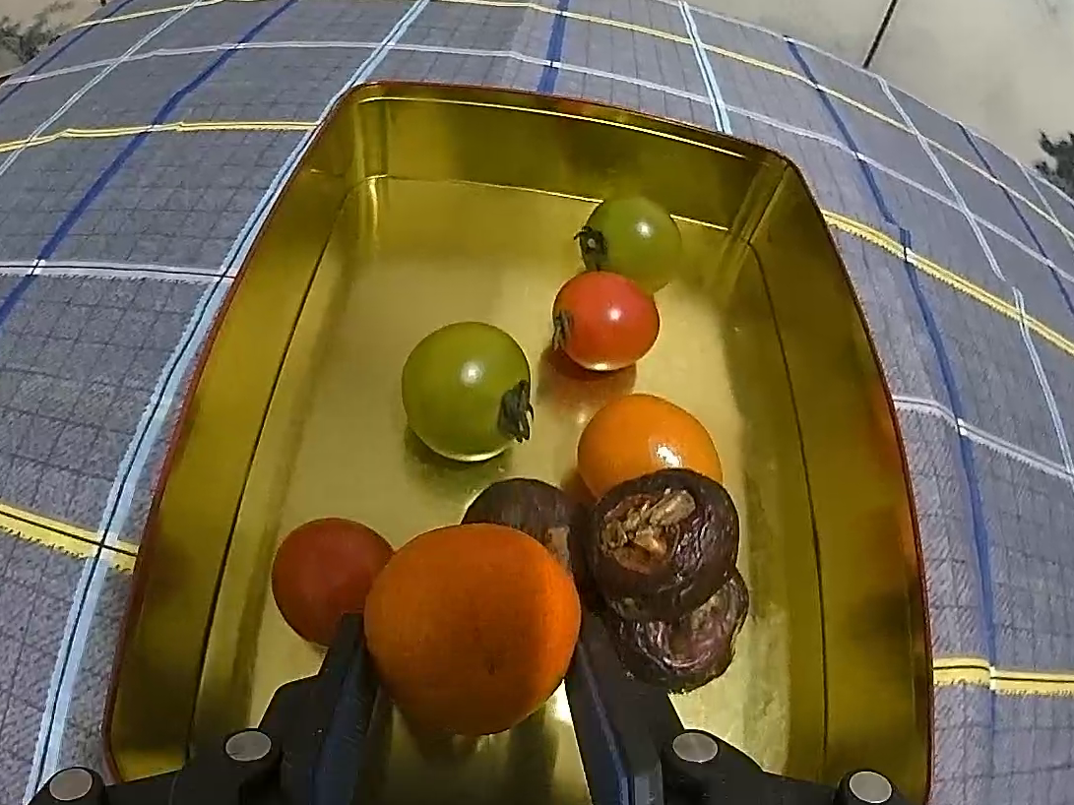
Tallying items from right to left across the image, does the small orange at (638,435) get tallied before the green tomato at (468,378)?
yes
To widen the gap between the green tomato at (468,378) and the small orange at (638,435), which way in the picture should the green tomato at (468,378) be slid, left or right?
left
